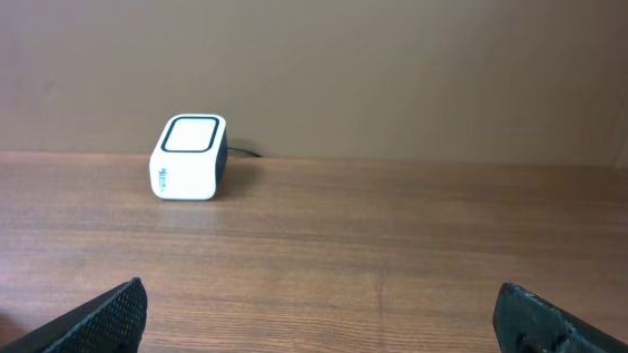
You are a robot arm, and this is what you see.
Q: Please give distance of the surface at (526, 341) from the surface at (285, 114). [centimetres] A rough figure will do. Just the number.
A: 56
Q: Please give distance of the surface at (614, 254) from the surface at (192, 329). [centimetres] A rough figure will do. Just the number.
A: 47
Q: Please give distance of the surface at (424, 222) from the surface at (579, 155). [centimetres] A rough figure will do. Just the number.
A: 38
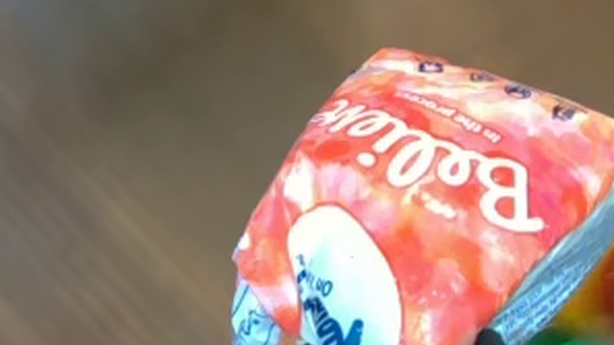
Q: Please give distance of the surface at (154, 191) from the surface at (275, 48). [centimetres] A rough figure will do. Just the number.
A: 10
Q: Please give distance of the surface at (73, 290) from the surface at (292, 38). [centimetres] A rough figure will do. Just the number.
A: 17
Q: Please give distance of the surface at (44, 184) from the surface at (7, 79). [centimetres] A rough figure will do. Just the number.
A: 6
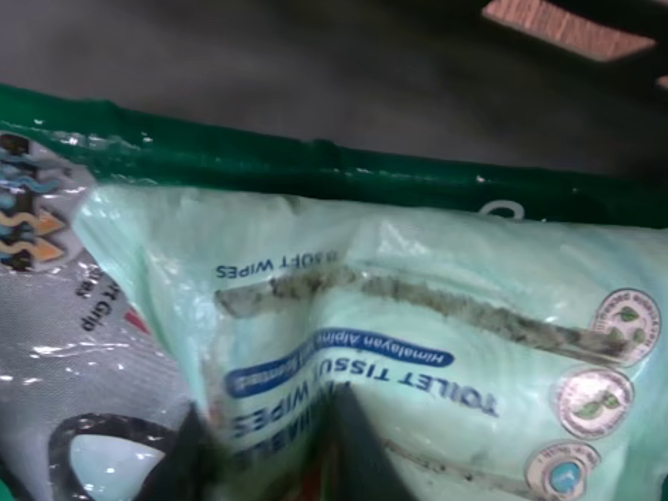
Q: Please give distance of the surface at (77, 484) from the surface at (51, 314). [centimetres] A rough figure will do. Just the number.
A: 4
Q: Please give distance of the surface at (184, 163) from the surface at (121, 382). [centimetres] A rough figure will do. Just the number.
A: 5
Q: Please give distance of the surface at (539, 99) from the surface at (154, 55). [centimetres] A rough figure will do. Just the number.
A: 8
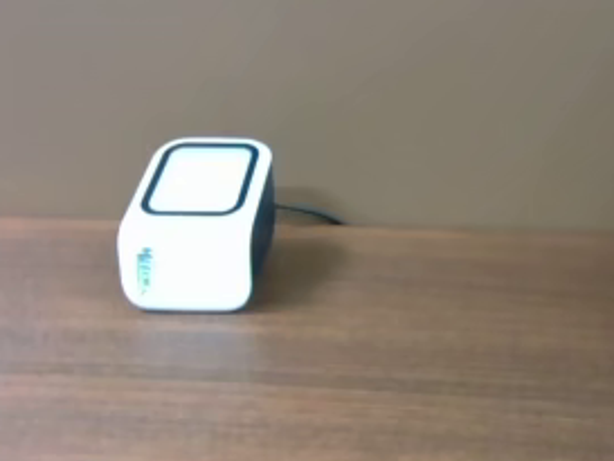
Q: Please give distance of the surface at (16, 120) from the surface at (289, 374). [centimetres] A rough figure will do. Just the number.
A: 37
Q: Please give distance of the surface at (410, 28) from the surface at (313, 435). [centimetres] A rough figure will do. Just the number.
A: 34
Q: Please give distance of the surface at (70, 205) from the surface at (333, 55). [centimetres] A rough figure will do. Just the number.
A: 28
